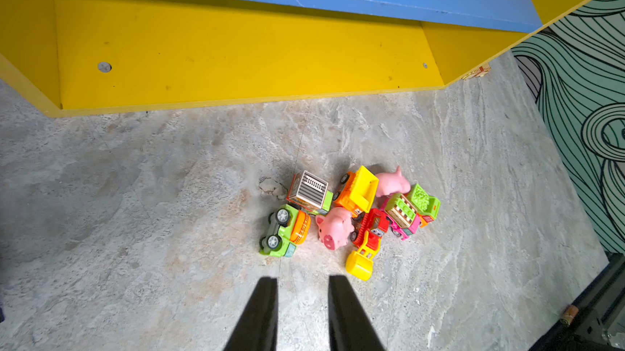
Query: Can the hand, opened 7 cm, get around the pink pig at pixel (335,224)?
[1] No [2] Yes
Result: 2
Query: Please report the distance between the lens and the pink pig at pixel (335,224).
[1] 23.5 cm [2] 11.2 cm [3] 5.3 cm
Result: 1
